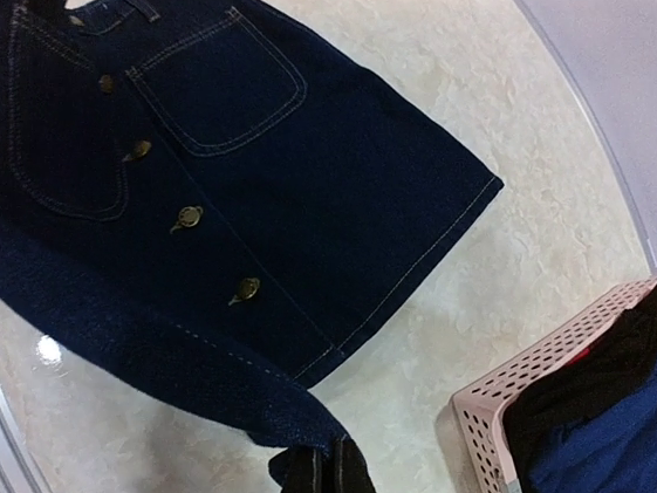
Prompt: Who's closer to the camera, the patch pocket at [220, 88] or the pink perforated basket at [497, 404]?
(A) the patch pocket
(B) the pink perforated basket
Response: (B)

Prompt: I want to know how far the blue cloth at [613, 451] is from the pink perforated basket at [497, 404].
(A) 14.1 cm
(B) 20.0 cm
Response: (A)

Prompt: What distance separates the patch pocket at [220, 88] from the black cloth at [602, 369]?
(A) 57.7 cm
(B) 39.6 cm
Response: (B)

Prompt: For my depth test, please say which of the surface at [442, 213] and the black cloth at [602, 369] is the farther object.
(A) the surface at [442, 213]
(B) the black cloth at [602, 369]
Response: (A)

